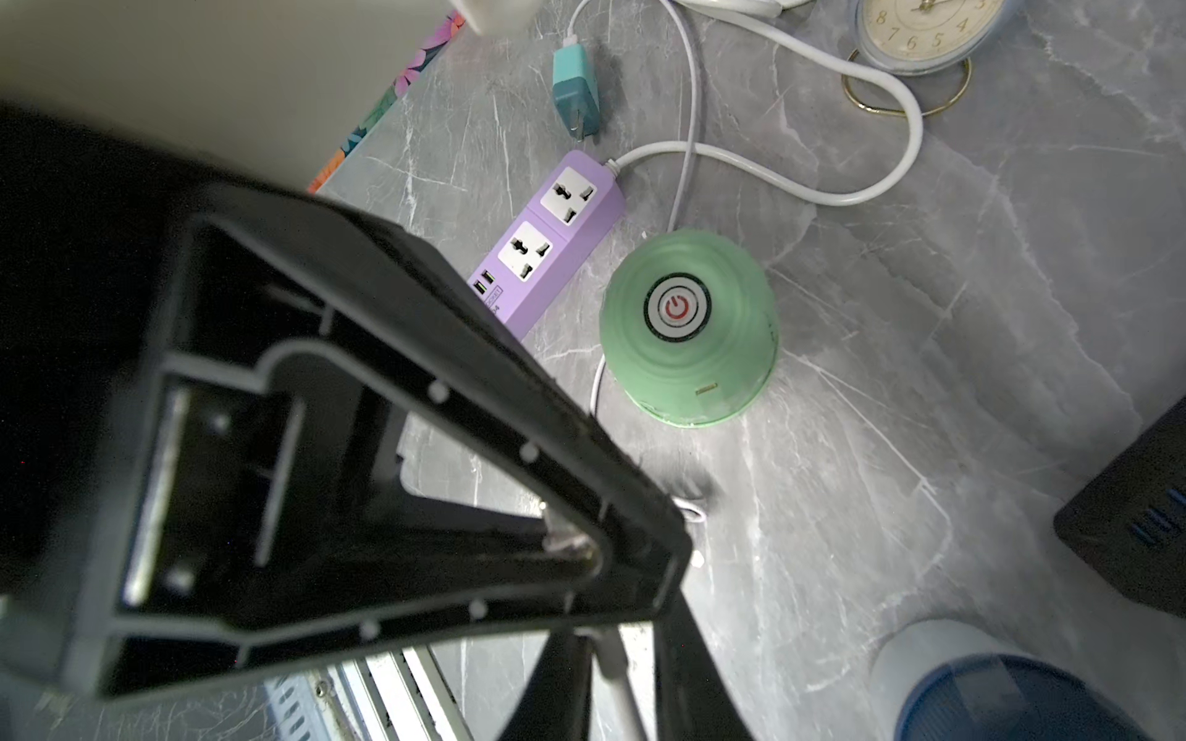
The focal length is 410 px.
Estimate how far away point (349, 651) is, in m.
0.06
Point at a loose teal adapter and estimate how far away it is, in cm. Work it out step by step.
Pixel: (575, 90)
Edges: (552, 88), (597, 82)
Span in the image = sqrt((597 - 552)**2 + (88 - 82)**2) = 45 px
True span ~ 3.5 cm
Distance from the camera = focal length * true span / span in the image = 410 * 3.5 / 45 = 31.9 cm
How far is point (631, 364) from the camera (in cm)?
18.2
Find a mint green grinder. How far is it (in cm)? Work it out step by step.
Pixel: (689, 328)
Edges: (676, 231), (701, 426)
Span in the image = sqrt((701 - 676)**2 + (426 - 231)**2) = 197 px
True span ~ 8.2 cm
Distance from the camera = focal length * true span / span in the image = 410 * 8.2 / 197 = 17.1 cm
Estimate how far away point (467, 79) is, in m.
0.40
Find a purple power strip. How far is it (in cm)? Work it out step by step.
Pixel: (551, 236)
Edges: (519, 214), (583, 264)
Span in the image = sqrt((583 - 519)**2 + (264 - 214)**2) = 81 px
True span ~ 5.9 cm
Distance from the camera = focal length * true span / span in the image = 410 * 5.9 / 81 = 29.9 cm
